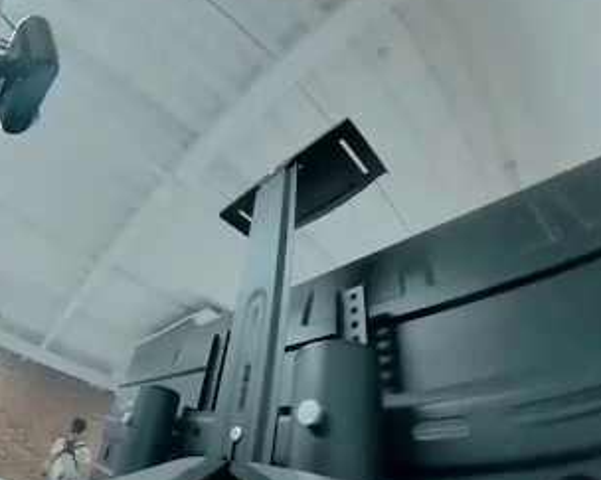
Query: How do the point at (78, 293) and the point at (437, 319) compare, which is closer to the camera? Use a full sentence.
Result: The nearer to the camera, of the point at (78, 293) and the point at (437, 319), is the point at (437, 319).
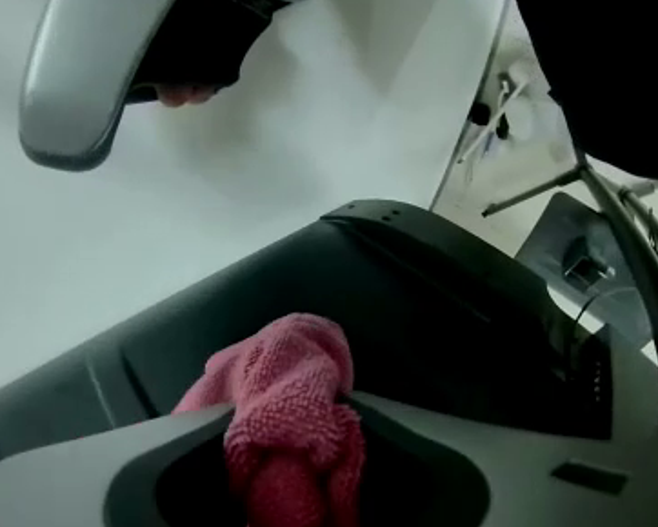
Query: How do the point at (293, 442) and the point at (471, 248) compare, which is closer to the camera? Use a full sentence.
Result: The nearer to the camera, of the point at (293, 442) and the point at (471, 248), is the point at (293, 442).
